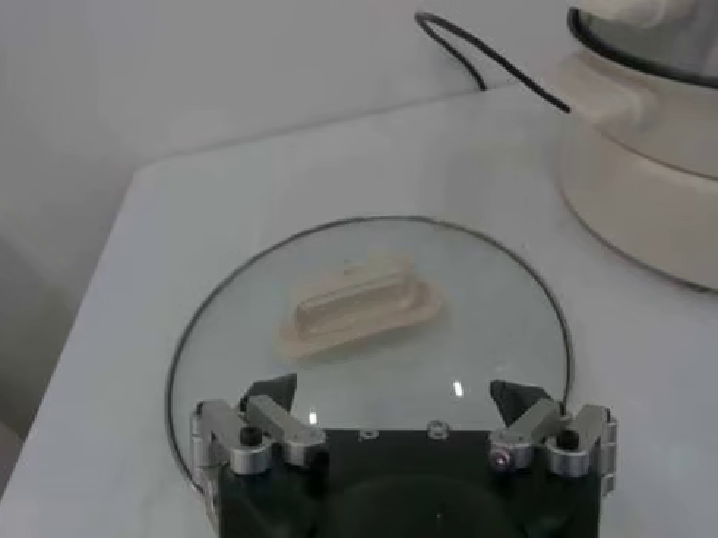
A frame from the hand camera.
From the look of it, the surface at (464, 86) is 61 cm from the camera.
The depth of the surface at (261, 176) is 55 cm.
The Euclidean distance from the surface at (57, 119) to the surface at (407, 37) measures 42 cm.
The front-to-back separation from the surface at (651, 294) back to the surface at (57, 119) is 23 cm.
Depth-wise, the surface at (407, 37) exceeds the surface at (623, 297) by 22 cm.
The range from the camera to the surface at (363, 297) is 32 cm.
